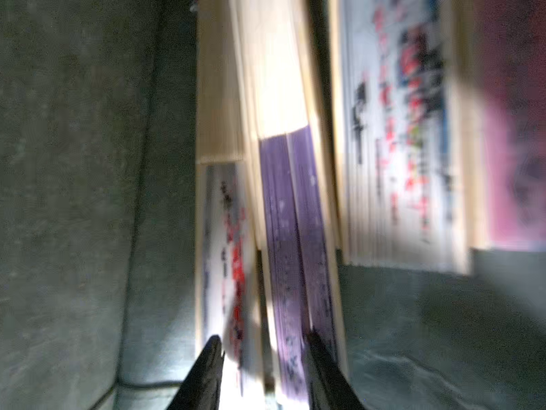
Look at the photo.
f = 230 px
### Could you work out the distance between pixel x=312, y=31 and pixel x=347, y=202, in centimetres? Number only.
6.2

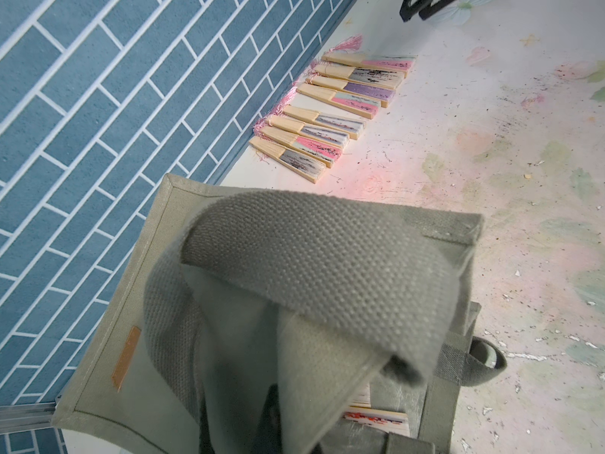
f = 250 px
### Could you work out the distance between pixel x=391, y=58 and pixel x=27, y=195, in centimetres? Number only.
67.2

